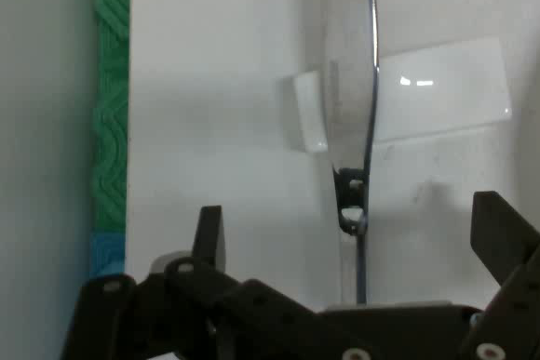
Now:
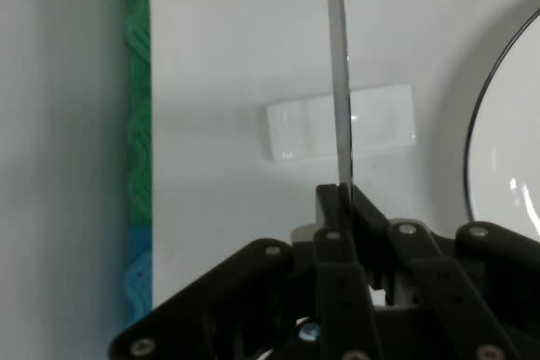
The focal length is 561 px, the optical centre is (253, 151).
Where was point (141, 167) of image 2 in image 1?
[110, 162]
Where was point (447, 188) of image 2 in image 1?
[536, 185]
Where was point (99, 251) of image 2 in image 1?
[56, 261]
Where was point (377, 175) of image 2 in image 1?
[440, 166]
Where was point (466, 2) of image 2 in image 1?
out of view
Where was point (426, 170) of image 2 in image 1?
[509, 161]
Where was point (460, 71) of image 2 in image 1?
out of view
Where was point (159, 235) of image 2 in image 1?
[137, 243]
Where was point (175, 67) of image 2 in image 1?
[165, 19]
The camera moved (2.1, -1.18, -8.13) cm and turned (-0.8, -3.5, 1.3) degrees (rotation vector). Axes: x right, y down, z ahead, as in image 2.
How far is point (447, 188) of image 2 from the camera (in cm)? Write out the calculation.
In image 1: (536, 185)
Lens distortion: small
Without the rotation = (536, 185) rotated by (0.8, 3.5, -1.3) degrees = (581, 171)
Shift in x = 581 - 447 = 134 px
Pixels from centre = 581 - 253 = 328 px
Depth = (focal length × move right - pixels from centre × move ahead) / shift = (561 × 2.1 - 328 × (-8.13)) / 134 = (1178.1 - (-2666.64)) / 134 = 3844.74 / 134 = 28.7 cm
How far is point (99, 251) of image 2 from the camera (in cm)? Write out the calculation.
In image 1: (56, 261)
Lens distortion: small
Without the rotation = (56, 261) rotated by (0.8, 3.5, -1.3) degrees = (97, 255)
Shift in y = 255 - 251 = 4 px, too small to triangulate
Depth ≈ 56.2 cm
